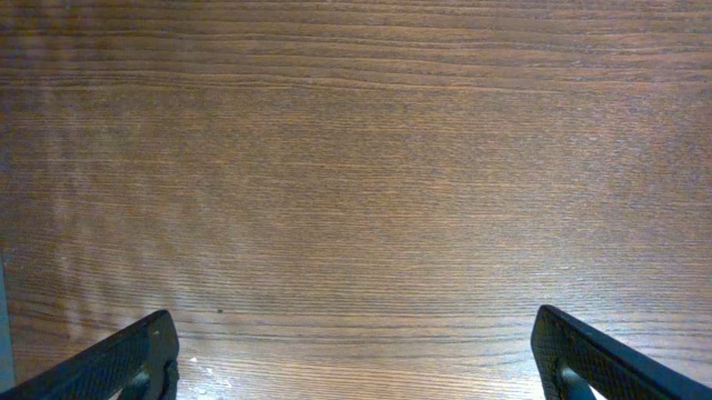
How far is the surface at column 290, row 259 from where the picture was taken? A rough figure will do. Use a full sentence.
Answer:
From the viewpoint of this photo, the surface at column 290, row 259 is 23 cm away.
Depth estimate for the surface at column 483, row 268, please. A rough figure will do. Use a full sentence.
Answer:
Relative to the camera, the surface at column 483, row 268 sits at a depth of 22 cm.
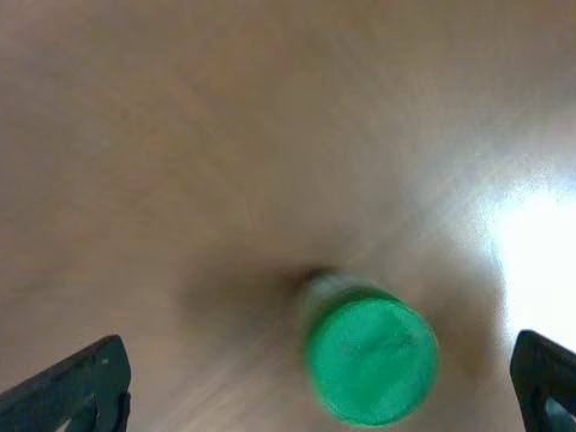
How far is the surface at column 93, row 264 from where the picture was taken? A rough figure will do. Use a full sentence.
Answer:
From the viewpoint of this photo, the surface at column 93, row 264 is 27 cm away.
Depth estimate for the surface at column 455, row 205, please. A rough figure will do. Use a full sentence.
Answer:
Relative to the camera, the surface at column 455, row 205 sits at a depth of 28 cm.
